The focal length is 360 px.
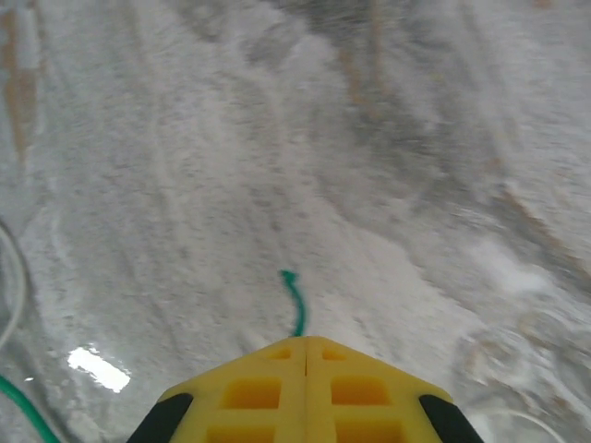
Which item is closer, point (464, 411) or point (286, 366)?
point (286, 366)

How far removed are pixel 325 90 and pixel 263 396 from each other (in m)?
0.102

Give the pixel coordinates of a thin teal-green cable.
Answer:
[295, 301]

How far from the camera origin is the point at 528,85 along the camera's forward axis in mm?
142

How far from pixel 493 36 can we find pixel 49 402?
0.208 m

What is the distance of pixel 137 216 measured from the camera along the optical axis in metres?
0.122

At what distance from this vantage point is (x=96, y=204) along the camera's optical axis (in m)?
0.120

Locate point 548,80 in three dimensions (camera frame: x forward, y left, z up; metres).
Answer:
(0.143, -0.099, 0.056)

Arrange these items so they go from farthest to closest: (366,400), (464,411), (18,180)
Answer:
(464,411), (18,180), (366,400)

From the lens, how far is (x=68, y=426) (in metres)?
0.120

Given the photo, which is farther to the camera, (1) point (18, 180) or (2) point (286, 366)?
(1) point (18, 180)

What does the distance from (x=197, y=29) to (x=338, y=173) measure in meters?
0.070

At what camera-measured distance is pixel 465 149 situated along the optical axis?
0.138 m

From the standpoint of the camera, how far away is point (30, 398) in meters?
0.118

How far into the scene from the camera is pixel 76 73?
0.389 feet

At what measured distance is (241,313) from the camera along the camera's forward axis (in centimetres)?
12.7

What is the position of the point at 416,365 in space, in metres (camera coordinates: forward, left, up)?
(0.137, -0.044, -0.055)

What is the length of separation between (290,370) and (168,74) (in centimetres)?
10.4
